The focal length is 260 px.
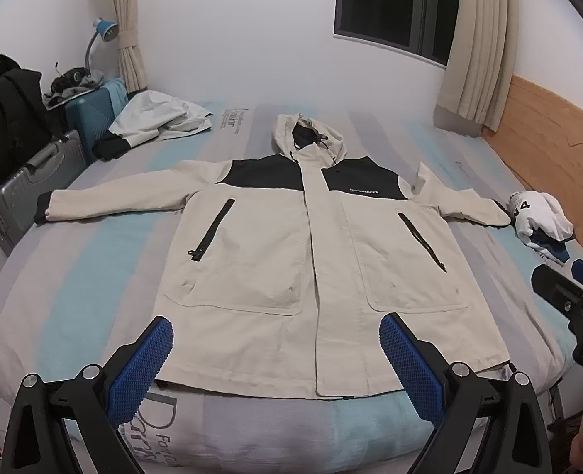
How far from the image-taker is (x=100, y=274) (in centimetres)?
34.1

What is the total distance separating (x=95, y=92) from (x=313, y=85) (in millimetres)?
1012

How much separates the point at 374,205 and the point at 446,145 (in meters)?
0.889

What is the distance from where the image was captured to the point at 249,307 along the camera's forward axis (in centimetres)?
31.7

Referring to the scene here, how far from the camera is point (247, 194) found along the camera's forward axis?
0.547 m

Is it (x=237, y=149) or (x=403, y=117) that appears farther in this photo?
(x=403, y=117)

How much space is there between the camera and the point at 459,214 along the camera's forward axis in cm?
56.9

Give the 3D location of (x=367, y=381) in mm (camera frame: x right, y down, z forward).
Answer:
(95, 171, 263)

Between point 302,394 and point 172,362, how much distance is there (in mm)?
149

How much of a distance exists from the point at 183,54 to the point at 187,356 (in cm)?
131.1

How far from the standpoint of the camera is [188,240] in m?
0.408

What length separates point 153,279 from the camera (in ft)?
1.134

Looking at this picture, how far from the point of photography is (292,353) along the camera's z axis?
28.1cm

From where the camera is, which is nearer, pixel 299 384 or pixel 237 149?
pixel 299 384

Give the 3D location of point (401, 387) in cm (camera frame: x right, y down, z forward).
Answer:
(13.9, 18.3, 25.5)

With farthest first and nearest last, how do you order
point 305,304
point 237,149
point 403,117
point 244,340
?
point 403,117 > point 237,149 > point 305,304 > point 244,340

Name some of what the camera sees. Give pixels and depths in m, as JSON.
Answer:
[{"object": "cream hooded jacket", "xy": [278, 259], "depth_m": 0.388}, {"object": "white garment", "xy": [158, 122], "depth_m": 0.808}, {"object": "striped bed", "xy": [71, 275], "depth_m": 0.326}]

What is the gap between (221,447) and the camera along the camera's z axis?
191 millimetres
